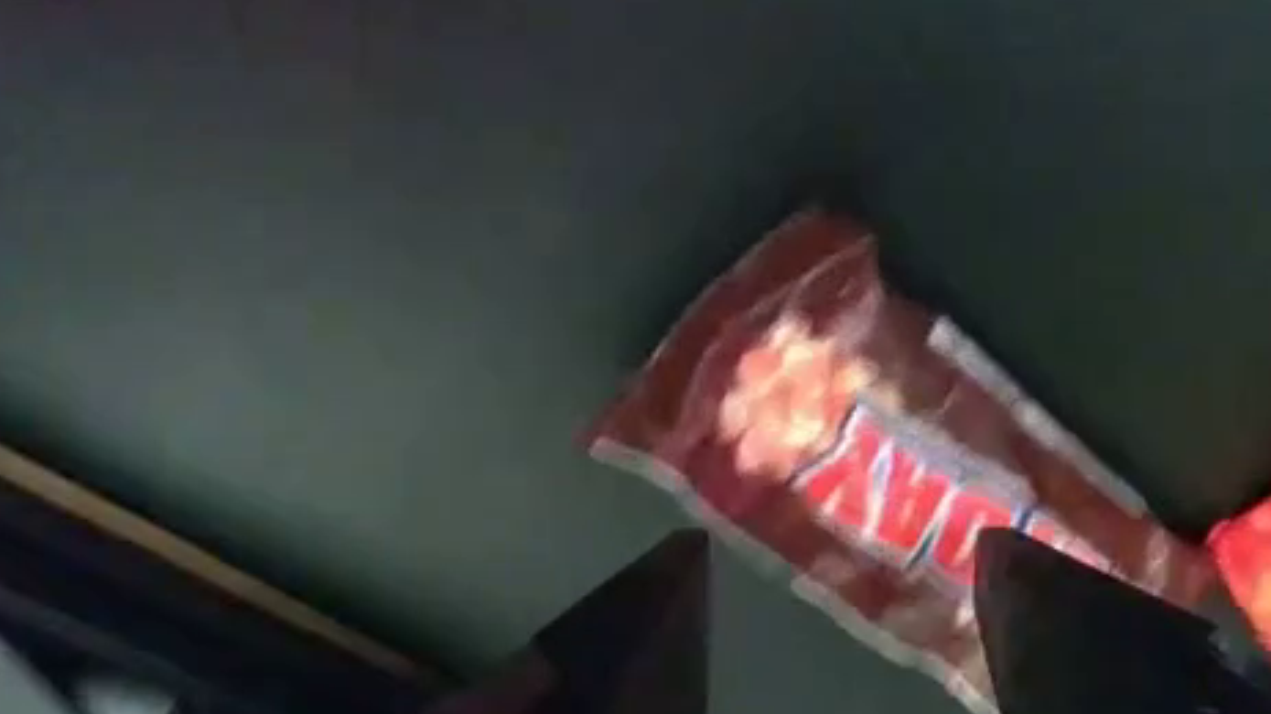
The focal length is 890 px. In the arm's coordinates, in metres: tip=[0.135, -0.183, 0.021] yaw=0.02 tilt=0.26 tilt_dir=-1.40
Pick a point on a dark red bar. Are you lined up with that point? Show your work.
Dark red bar: at (890, 479)
Where the gripper would land: (827, 509)
Gap right in the picture ≈ 0.008 m
Gap up in the picture ≈ 0.004 m
Picture right, in the arm's axes = (cos(yaw), sin(yaw)) = (cos(0.02), sin(0.02)) = (1.000, 0.020)
Picture up, in the arm's axes = (-sin(yaw), cos(yaw)) = (-0.020, 1.000)
Move = gap right * picture right + gap up * picture up = 0.008 * (1.000, 0.020) + 0.004 * (-0.020, 1.000) = (0.008, 0.004) m
New position = tip + move = (0.135, -0.183) + (0.008, 0.004) = (0.143, -0.179) m
Distance to move = sqrt(0.008^2 + 0.004^2) = 0.009 m
Lined up (within 0.02 m)? 0.009 < 0.02, so yes
